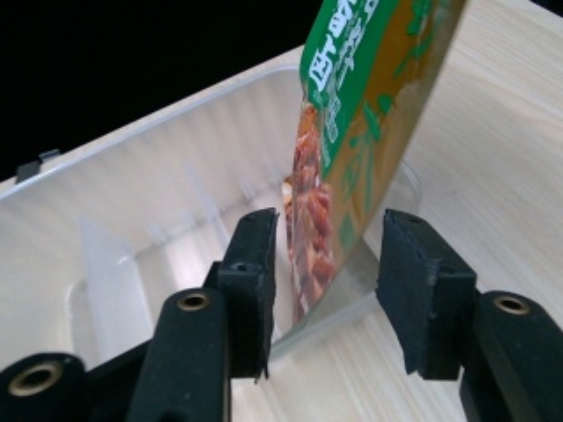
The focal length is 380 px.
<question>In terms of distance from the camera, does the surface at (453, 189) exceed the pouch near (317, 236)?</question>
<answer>Yes.</answer>
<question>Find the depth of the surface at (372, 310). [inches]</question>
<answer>9.3 in.</answer>
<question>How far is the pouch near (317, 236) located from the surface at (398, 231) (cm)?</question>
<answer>8.3 cm.</answer>
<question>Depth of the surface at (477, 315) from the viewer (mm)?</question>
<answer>67 mm.</answer>
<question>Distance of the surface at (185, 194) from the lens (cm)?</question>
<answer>27.7 cm.</answer>
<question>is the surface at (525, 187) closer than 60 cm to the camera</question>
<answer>Yes.</answer>
